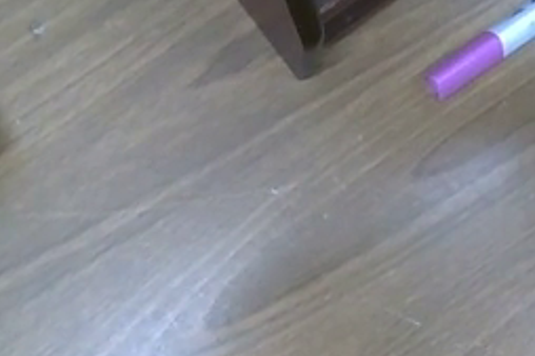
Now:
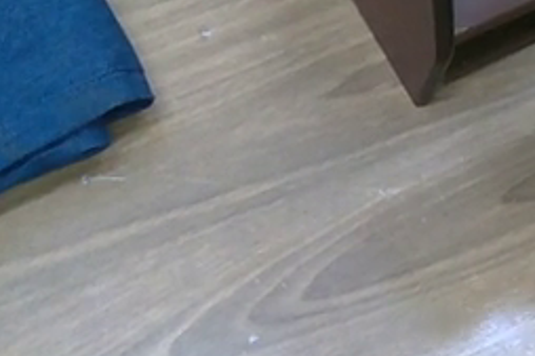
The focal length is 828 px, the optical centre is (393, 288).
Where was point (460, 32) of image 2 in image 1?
[325, 10]
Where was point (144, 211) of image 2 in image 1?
[10, 260]
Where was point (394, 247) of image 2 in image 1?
[297, 253]
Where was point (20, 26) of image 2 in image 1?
out of view
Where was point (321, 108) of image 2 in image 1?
[189, 101]
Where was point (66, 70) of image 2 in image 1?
out of view
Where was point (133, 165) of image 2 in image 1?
out of view
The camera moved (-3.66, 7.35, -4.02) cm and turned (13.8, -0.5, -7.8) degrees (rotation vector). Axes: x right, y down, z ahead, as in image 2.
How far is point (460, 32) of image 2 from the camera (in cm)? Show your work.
Same point in image 1: (325, 10)
Lens distortion: small
Corrected for the turn = (325, 10) rotated by (-13.8, 0.5, 7.8) degrees = (359, 213)
Shift in y = 213 - 32 = 181 px
Pixels from centre = 213 - 288 = -75 px
Depth = (focal length * move down - pixels from centre * move ahead) / shift = (828 * 7.35 - (-75) * (-4.02)) / 181 = (6085.8 - 301.5) / 181 = 5784.3 / 181 = 32.0 cm
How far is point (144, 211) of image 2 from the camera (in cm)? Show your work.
Same point in image 1: (10, 260)
Lens distortion: small
Corrected for the turn = (10, 260) rotated by (-13.8, 0.5, 7.8) degrees = (7, 408)
Shift in y = 408 - 211 = 197 px
Pixels from centre = 408 - 288 = 120 px
Depth = (focal length * move down - pixels from centre * move ahead) / shift = (828 * 7.35 - 120 * (-4.02)) / 197 = (6085.8 - (-482.4)) / 197 = 6568.2 / 197 = 33.3 cm
